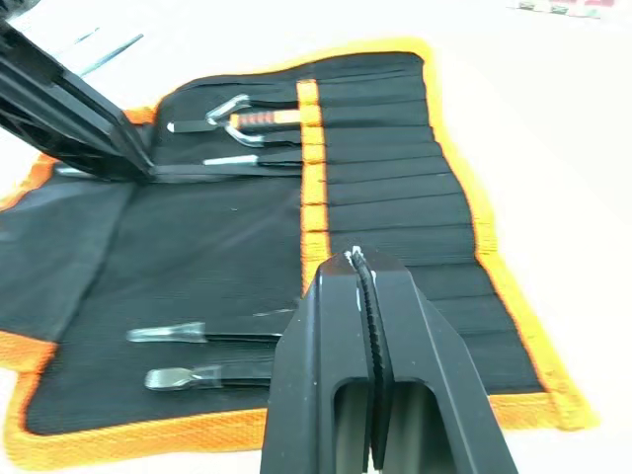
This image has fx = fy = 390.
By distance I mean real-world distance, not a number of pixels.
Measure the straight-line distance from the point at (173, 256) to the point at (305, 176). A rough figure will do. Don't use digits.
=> Seven centimetres.
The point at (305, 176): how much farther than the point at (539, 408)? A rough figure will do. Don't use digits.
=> Eight centimetres.
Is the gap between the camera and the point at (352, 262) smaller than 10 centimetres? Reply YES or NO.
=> YES.
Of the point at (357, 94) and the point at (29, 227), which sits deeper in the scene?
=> The point at (357, 94).
